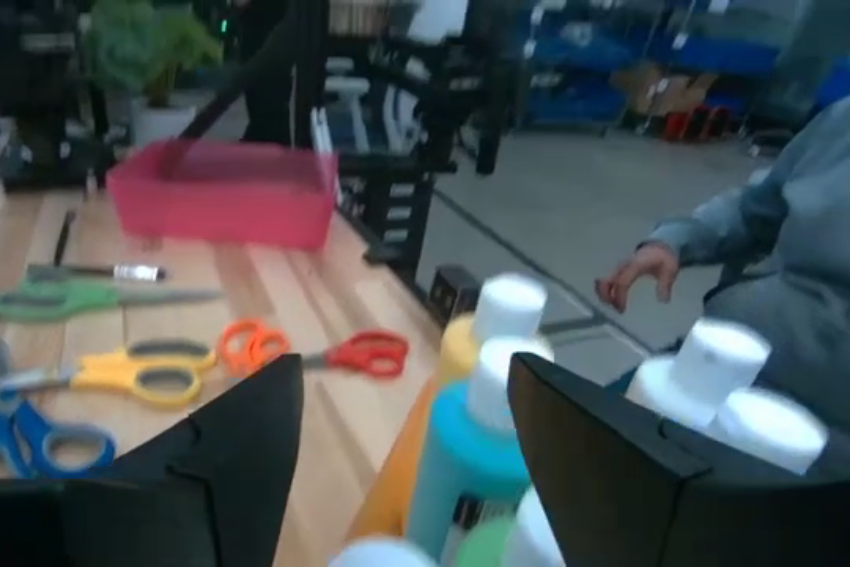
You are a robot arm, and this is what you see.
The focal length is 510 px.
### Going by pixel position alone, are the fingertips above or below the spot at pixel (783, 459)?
above

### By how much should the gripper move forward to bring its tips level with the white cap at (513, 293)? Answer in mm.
roughly 105 millimetres

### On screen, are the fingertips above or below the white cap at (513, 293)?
below

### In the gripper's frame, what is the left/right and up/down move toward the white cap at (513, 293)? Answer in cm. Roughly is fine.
5 centimetres to the right, then 2 centimetres down

